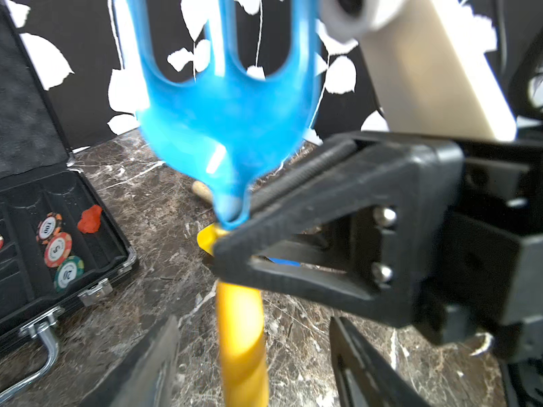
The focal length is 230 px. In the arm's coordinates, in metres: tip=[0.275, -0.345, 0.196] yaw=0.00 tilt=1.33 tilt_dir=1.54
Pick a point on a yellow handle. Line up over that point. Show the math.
Yellow handle: at (241, 335)
Going straight down, the gripper lands at: (251, 329)
Gap right in the picture ~ -0.004 m
Gap up in the picture ~ -0.002 m
Picture right, in the arm's axes = (cos(yaw), sin(yaw)) = (cos(0.00), sin(0.00)) = (1.000, 0.000)
Picture up, in the arm's axes = (-sin(yaw), cos(yaw)) = (0.000, 1.000)
Move = gap right * picture right + gap up * picture up = -0.004 * (1.000, 0.000) + (-0.002) * (0.000, 1.000) = (-0.004, -0.002) m
Target = tip + move = (0.275, -0.345) + (-0.004, -0.002) = (0.271, -0.347) m
Distance to move = sqrt((-0.004)**2 + (-0.002)**2) = 0.004 m
Lined up before the move (within 0.02 m)? 0.004 < 0.02, so yes
